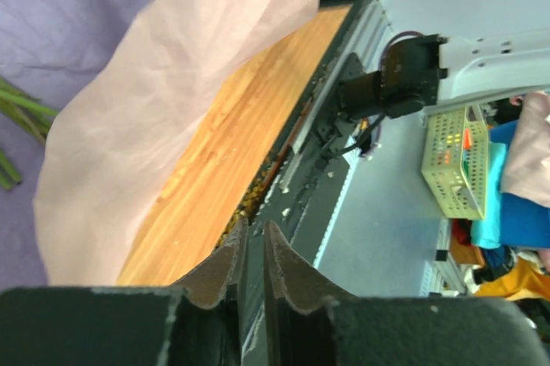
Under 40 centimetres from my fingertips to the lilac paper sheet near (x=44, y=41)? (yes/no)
yes
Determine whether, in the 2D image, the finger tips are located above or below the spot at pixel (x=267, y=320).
above
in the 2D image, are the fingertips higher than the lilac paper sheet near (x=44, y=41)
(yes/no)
no
